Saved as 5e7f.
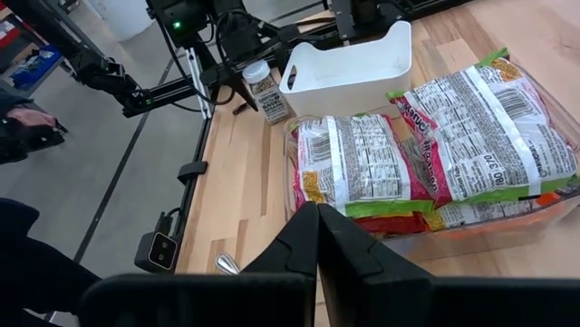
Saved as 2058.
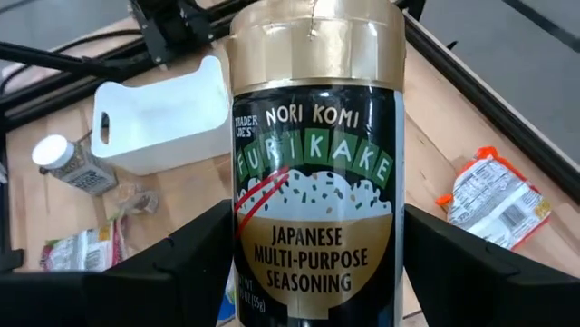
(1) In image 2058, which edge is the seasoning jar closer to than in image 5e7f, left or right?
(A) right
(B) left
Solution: B
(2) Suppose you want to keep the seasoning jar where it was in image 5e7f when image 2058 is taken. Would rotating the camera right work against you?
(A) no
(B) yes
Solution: B
